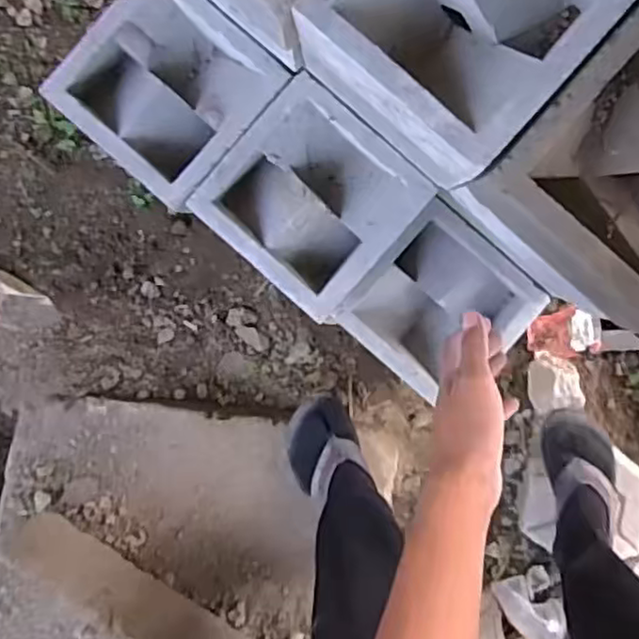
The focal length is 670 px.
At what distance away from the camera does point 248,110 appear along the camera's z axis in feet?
2.34

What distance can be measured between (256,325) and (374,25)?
679 mm

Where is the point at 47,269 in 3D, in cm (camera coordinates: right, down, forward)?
(-44.5, -8.6, 110.4)

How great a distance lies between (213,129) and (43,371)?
58.0 cm

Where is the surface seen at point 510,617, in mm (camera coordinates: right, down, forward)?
(318, 487, 1164)

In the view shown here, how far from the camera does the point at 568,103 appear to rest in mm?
504

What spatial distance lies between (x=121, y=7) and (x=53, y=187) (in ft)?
1.60

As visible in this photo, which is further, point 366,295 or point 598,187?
point 366,295

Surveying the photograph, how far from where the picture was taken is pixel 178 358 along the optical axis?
1.13 m

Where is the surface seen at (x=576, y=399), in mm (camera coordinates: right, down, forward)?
(407, 122, 1064)

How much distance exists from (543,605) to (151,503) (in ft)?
2.15

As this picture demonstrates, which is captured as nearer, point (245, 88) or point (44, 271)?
point (245, 88)

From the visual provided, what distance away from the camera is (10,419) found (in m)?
1.11

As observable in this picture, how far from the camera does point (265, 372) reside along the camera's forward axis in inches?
44.60

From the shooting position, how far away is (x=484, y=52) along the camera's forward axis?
1.721 ft

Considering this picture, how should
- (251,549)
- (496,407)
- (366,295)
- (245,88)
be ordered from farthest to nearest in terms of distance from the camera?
(251,549), (366,295), (245,88), (496,407)

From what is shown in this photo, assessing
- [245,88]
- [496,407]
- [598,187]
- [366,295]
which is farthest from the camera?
[366,295]

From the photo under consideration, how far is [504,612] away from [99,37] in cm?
106.9

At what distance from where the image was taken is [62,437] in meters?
1.05

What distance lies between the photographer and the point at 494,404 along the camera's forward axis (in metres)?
0.46

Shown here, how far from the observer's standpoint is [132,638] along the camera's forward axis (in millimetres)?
900

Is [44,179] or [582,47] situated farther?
[44,179]

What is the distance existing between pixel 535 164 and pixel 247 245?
0.33 meters
